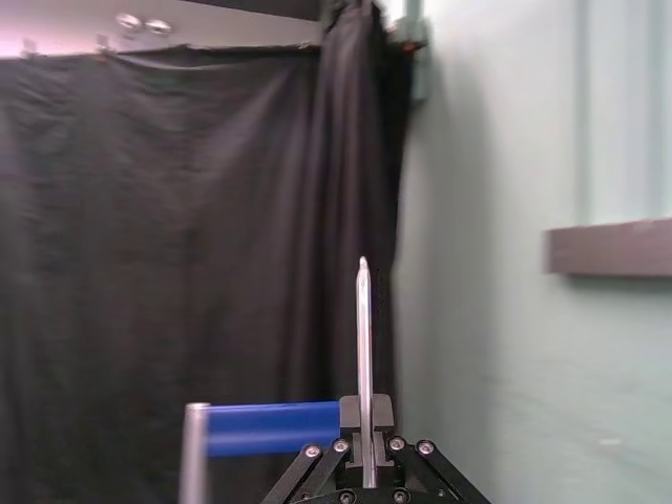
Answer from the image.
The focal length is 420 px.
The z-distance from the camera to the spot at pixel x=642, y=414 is 658 mm.
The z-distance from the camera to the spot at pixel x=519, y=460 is 924 mm.
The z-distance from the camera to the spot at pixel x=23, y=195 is 1335 mm.
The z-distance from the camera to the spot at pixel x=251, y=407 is 633 mm.
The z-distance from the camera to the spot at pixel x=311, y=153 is 1220 mm.
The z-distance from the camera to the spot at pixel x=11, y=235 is 1331 mm.
